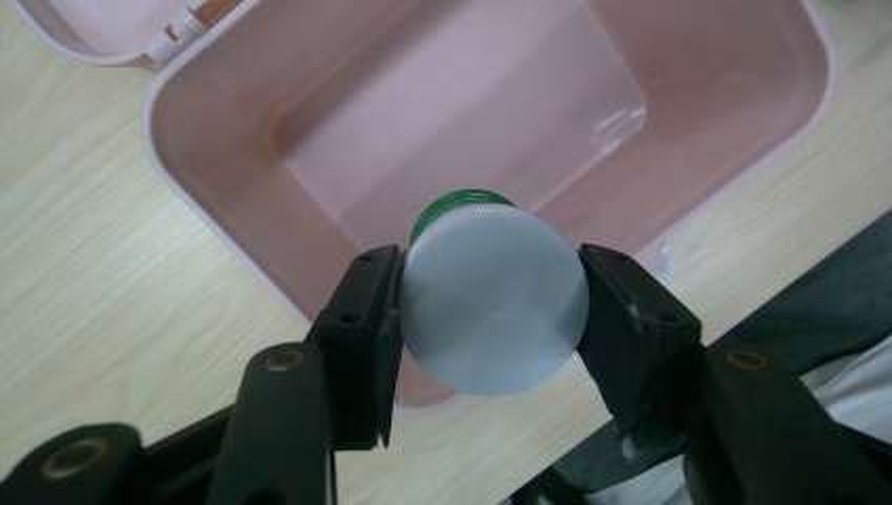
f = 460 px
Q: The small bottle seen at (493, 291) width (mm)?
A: 39 mm, roughly.
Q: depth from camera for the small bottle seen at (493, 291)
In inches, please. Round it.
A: Roughly 4 in from the viewpoint.
